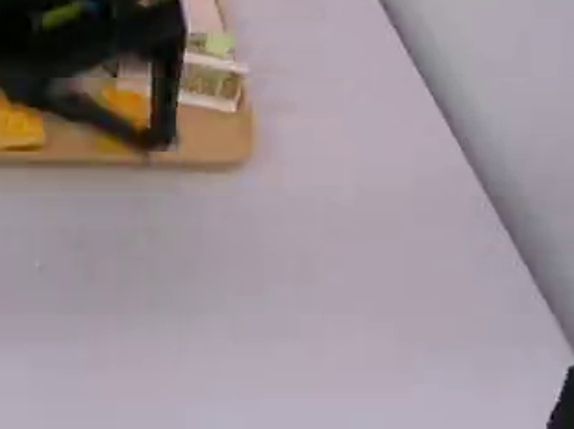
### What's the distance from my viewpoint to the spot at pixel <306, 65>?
63.8 centimeters

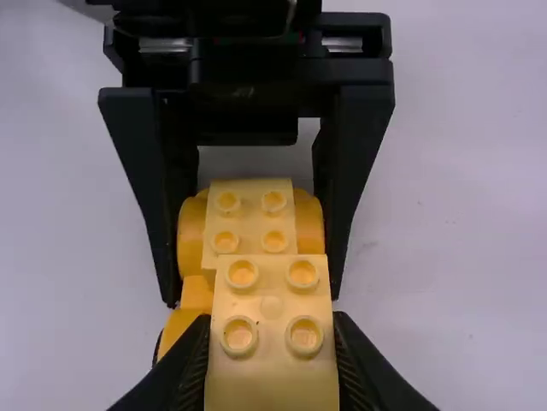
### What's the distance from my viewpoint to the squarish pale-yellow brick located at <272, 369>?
8.2 centimeters

